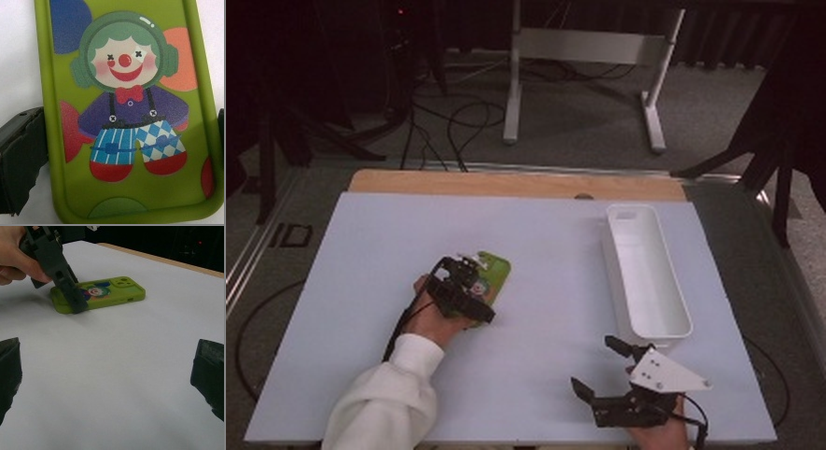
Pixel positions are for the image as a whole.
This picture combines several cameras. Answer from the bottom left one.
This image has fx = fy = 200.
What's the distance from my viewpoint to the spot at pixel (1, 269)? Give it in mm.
Approximately 248 millimeters.

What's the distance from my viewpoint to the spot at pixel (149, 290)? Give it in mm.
Approximately 372 millimeters.

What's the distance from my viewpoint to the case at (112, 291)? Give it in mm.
Approximately 340 millimeters.

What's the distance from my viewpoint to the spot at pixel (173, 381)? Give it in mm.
Approximately 212 millimeters.

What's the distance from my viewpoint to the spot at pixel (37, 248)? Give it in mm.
Approximately 233 millimeters.

